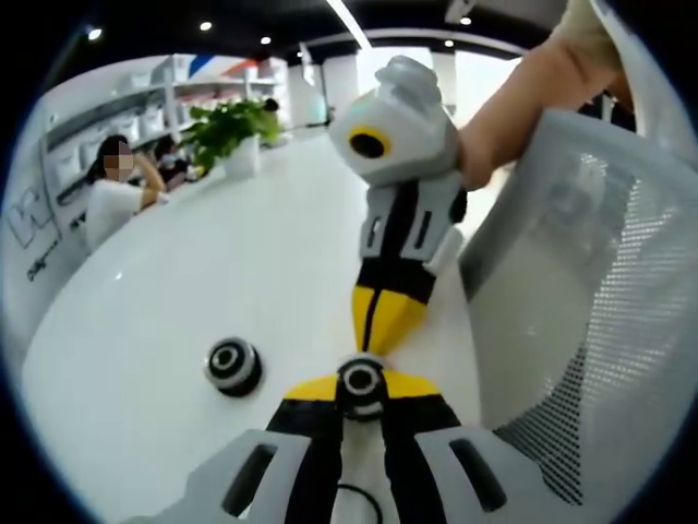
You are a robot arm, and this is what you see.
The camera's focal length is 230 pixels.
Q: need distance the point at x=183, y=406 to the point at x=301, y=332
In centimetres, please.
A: 12.1
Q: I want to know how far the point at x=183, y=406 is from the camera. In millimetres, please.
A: 118
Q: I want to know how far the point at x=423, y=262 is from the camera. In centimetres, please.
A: 14.3
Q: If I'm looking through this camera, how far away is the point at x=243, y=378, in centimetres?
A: 12.6
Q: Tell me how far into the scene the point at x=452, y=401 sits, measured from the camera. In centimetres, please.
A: 12.0
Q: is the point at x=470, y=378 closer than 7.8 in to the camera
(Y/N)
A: Y
